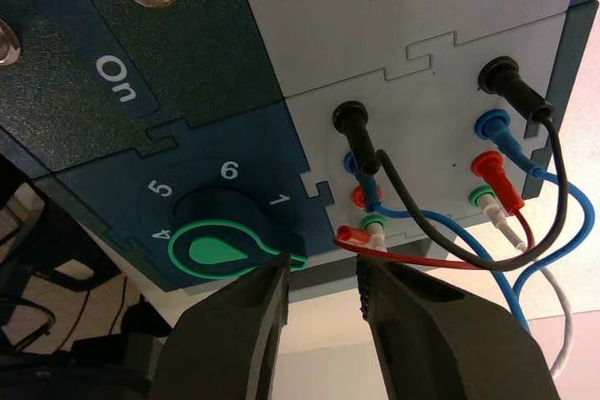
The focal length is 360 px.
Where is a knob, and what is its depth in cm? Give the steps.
Pixel: (219, 248)
Opposite edges: (170, 239), (279, 224)
Size in pixels = √((279 - 170)² + (239 - 224)²) = 110 px
Physical size ≈ 5.2 cm
Distance from the camera = focal length · physical size / size in pixels = 360 · 5.2 / 110 = 17.0 cm
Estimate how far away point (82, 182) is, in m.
0.153
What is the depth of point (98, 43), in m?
0.113
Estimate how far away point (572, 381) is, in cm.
49.2
